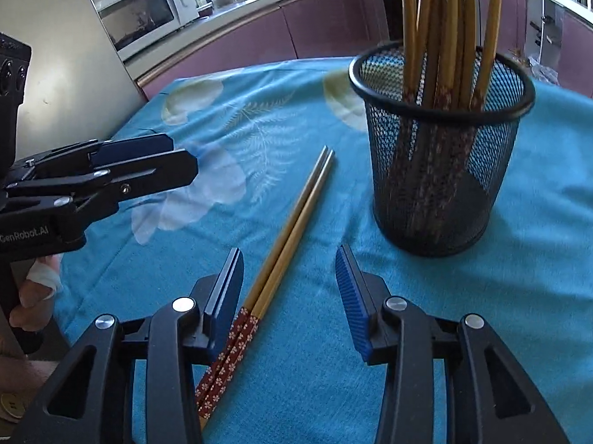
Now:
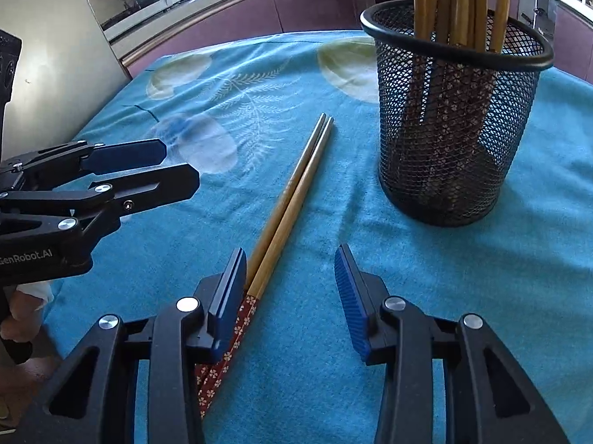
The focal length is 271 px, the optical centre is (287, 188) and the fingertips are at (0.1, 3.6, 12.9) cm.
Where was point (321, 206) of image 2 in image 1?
[319, 237]
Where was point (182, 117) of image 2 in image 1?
[195, 144]
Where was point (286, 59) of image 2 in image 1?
[293, 88]
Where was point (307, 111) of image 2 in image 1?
[311, 143]
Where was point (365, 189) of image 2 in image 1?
[359, 221]
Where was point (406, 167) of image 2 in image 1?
[394, 204]
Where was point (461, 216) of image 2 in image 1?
[446, 248]
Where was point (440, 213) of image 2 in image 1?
[426, 245]
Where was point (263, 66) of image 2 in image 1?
[272, 96]
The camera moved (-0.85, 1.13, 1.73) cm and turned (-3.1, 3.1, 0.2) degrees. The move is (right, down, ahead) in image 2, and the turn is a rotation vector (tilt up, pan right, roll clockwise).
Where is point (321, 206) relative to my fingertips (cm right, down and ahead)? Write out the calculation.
Same point in image 1: (319, 237)
Lens distortion: small
With the camera's turn undone = (319, 237) rotated by (3.1, -3.1, -0.2) degrees = (304, 222)
Shift in x = 304 - 321 = -17 px
Pixels from centre = 304 - 287 = 17 px
Depth = (focal length * move right - pixels from centre * move ahead) / shift = (271 * (-0.85) - 17 * 1.73) / (-17) = (-230.35 - 29.41) / (-17) = -259.76 / (-17) = 15.3 cm
Right of the camera = (x - centre x) * depth / focal length = (321 - 287) * 15.3 / 271 = 1.9 cm
Down from the camera = (y - centre y) * depth / focal length = (206 - 188) * 15.3 / 271 = 1.0 cm
Offset = (right, down, depth) - fingertips = (1.9, 1.0, 15.3) - (0.1, 3.6, 12.9) = (1.8, -2.6, 2.4) cm
Would closing now pinch that exact spot? no
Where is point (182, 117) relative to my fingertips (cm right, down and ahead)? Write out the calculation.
Same point in image 1: (195, 144)
Lens distortion: too large to triangulate
Depth by eye ~ 27.4 cm
Right of the camera ~ -11.5 cm
Down from the camera ~ -7.8 cm
Offset = (right, down, depth) - fingertips = (-11.5, -7.8, 27.4) - (0.1, 3.6, 12.9) = (-11.6, -11.4, 14.5) cm
Would closing now pinch that exact spot? no
